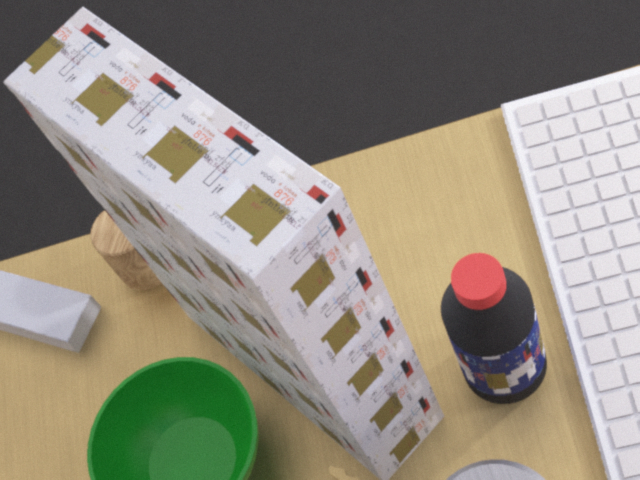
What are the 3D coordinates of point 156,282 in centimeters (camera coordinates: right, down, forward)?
(-12.0, 3.1, 90.6)

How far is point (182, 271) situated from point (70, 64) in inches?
5.49

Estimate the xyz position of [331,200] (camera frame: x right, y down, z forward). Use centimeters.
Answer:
(0.5, -1.8, 56.3)

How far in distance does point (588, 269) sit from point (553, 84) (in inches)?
45.89

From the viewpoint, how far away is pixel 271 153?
1.905ft

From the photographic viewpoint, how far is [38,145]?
213.8 centimetres

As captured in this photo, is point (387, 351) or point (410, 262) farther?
point (410, 262)

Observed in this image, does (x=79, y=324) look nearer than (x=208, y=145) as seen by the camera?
No

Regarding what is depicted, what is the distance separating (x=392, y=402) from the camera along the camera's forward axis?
28.87 inches

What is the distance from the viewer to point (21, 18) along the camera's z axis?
7.543ft

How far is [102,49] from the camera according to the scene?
0.640 m

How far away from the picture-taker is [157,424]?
84.5cm

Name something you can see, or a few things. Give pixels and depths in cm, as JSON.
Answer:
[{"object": "box", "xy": [235, 236], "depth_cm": 56.3}]

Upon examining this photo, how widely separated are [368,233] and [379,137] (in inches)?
42.98

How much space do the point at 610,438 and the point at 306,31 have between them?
1.449 metres

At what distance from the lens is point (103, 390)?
88.0 cm

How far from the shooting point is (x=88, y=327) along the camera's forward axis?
2.965ft

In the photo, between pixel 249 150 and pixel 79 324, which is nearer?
pixel 249 150
